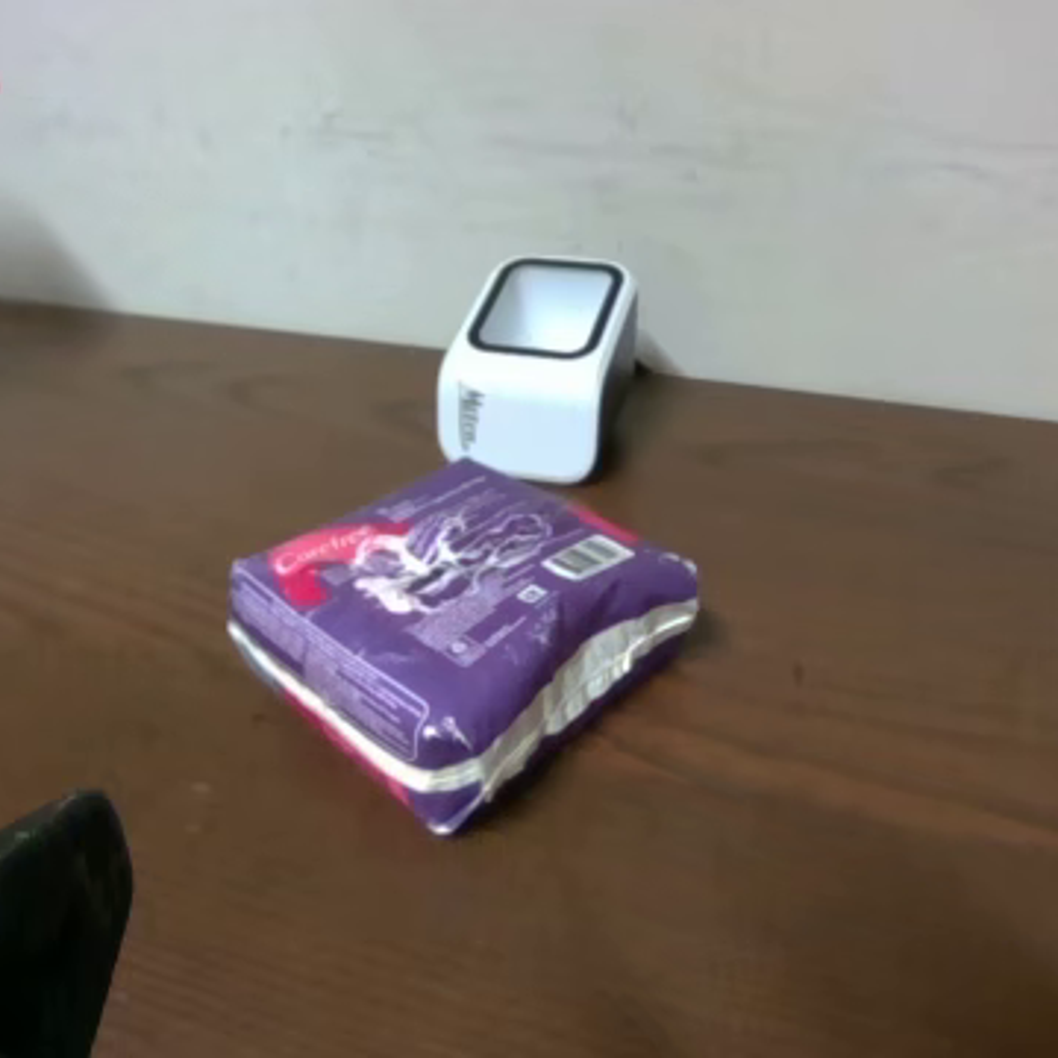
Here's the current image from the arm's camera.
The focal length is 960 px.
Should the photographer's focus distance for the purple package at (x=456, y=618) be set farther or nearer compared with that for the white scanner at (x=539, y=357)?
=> nearer
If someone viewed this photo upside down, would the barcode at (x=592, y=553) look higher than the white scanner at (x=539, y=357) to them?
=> yes
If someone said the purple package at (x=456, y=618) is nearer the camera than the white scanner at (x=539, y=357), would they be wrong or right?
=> right
